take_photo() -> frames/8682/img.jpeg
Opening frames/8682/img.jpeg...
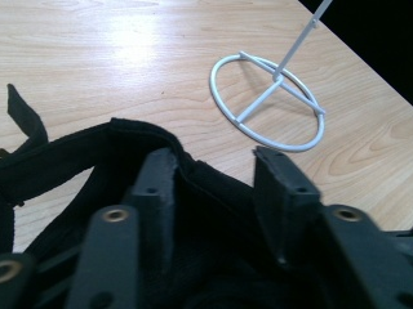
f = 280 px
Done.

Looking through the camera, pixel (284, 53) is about 38.5 cm away.
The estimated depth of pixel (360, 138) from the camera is 33.6 cm.
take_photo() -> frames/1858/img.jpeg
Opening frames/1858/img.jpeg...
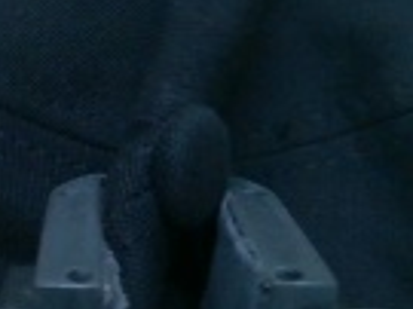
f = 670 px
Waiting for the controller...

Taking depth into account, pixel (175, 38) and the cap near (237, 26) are 1.1 cm apart.
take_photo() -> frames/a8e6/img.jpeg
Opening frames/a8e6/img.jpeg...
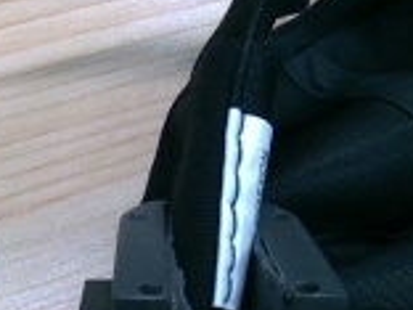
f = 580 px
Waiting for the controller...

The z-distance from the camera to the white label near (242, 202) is 9.3 cm.
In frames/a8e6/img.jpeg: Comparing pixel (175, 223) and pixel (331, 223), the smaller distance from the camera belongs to pixel (175, 223).
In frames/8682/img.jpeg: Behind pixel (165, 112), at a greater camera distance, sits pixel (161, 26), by 7.3 cm.
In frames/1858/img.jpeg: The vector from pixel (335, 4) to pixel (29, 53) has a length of 5.9 cm.
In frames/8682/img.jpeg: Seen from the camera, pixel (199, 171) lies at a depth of 10.7 cm.
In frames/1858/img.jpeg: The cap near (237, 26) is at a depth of 11.8 cm.
